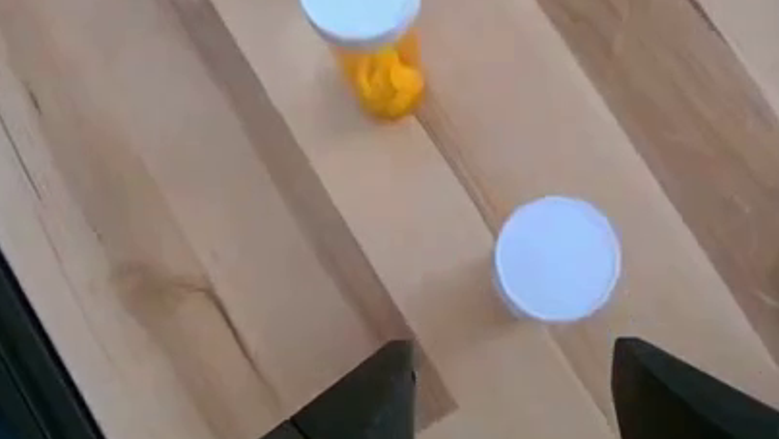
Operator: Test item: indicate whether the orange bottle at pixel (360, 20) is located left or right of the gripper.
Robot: Left.
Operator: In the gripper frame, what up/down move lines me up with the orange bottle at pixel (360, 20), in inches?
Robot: Up by 2.2 inches.
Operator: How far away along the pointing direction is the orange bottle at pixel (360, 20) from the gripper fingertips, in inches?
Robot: Around 1.9 inches.
